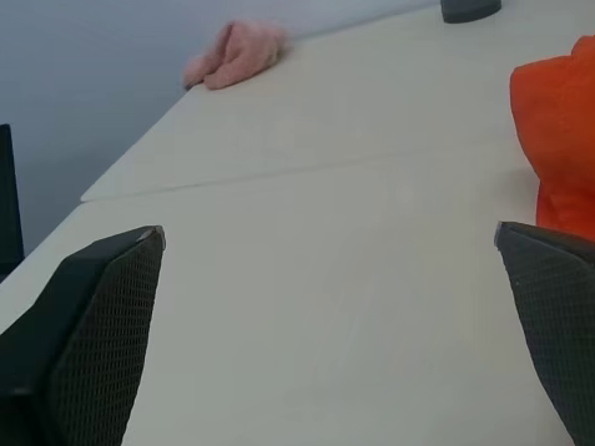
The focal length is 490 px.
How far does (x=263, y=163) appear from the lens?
39.0cm

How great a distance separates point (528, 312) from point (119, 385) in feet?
0.241

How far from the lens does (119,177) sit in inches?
18.94

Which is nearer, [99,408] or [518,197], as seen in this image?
[99,408]

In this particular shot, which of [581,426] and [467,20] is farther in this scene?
[467,20]

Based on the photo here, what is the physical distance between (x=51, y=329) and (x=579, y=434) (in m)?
0.079

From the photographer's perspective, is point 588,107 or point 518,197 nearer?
point 588,107

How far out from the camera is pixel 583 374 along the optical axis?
0.246 feet

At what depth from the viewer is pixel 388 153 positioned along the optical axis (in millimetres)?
338

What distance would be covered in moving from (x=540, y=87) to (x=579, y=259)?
0.511ft

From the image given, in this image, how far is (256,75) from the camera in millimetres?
621

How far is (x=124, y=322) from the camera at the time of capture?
3.15 inches

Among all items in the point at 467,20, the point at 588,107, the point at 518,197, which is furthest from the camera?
the point at 467,20

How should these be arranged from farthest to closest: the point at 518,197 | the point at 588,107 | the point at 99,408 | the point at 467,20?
the point at 467,20
the point at 518,197
the point at 588,107
the point at 99,408

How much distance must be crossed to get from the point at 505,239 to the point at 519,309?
14 millimetres

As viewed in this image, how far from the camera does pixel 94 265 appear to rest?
7.5cm

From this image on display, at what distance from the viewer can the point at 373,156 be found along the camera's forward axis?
34.1 cm

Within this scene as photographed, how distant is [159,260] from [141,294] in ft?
0.046

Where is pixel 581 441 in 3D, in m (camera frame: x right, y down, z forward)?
(0.044, 0.034, 0.077)

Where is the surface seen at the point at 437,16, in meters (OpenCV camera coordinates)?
(0.169, -0.251, 0.580)

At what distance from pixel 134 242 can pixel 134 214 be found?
0.322m

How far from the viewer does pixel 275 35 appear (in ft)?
2.070

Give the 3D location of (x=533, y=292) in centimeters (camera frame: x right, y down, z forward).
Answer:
(4.3, 1.3, 9.1)
